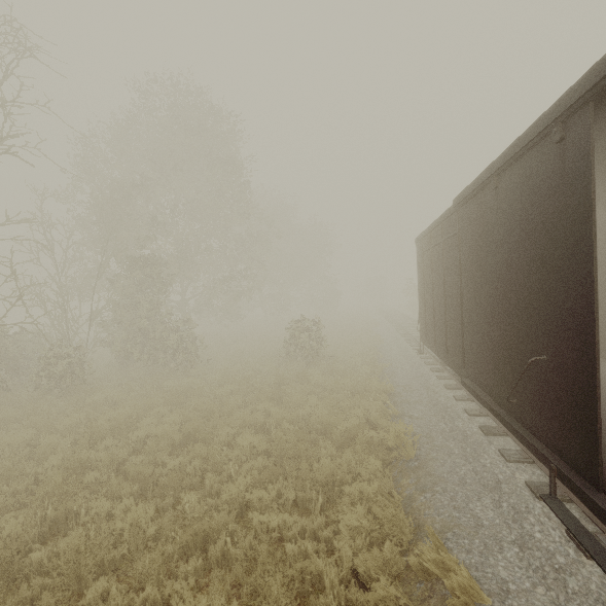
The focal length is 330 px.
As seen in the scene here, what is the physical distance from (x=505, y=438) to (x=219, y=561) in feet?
18.5

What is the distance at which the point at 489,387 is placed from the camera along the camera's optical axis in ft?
18.0

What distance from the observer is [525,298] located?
13.4 feet

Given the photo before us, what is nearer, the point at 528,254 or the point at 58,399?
the point at 528,254

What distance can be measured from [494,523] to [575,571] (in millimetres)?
1016

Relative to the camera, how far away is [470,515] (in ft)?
15.4

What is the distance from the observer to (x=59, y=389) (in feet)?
40.4

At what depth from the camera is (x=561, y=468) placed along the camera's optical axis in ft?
10.9

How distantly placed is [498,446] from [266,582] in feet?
15.8

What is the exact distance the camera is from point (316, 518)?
5.40 m

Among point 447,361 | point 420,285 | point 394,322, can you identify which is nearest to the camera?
point 447,361

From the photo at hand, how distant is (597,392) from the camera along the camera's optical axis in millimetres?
2891

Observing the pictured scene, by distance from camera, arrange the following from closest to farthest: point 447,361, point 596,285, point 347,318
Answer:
point 596,285 → point 447,361 → point 347,318

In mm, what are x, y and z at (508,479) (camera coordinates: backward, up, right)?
(-5280, -2808, 3262)

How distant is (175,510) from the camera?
235 inches

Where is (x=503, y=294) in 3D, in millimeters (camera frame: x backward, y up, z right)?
(-4683, 115, 2838)

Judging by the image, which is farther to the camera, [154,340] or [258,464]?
[154,340]

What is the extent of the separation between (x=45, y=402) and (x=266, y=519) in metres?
10.3

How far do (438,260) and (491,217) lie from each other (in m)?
3.64

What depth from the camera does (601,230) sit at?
7.42m

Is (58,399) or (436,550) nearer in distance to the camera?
(436,550)

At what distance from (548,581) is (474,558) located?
711 millimetres

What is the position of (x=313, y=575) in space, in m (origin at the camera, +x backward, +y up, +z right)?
(-4.32, -3.54, 0.13)
